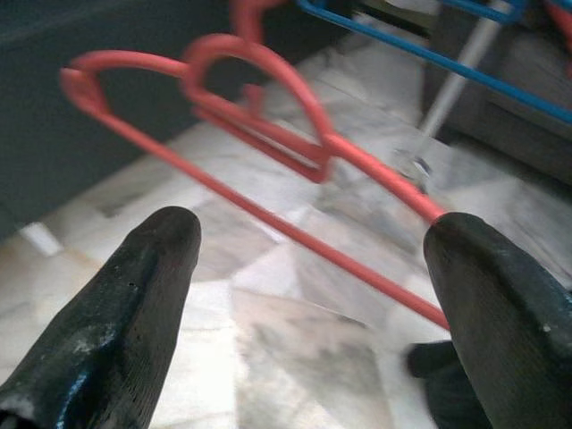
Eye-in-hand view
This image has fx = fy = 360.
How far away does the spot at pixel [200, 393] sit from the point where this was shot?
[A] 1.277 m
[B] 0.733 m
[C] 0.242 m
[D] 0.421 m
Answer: B
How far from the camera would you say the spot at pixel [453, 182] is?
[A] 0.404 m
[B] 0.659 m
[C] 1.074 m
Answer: C
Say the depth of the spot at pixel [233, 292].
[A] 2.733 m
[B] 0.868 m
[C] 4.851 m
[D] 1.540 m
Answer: B
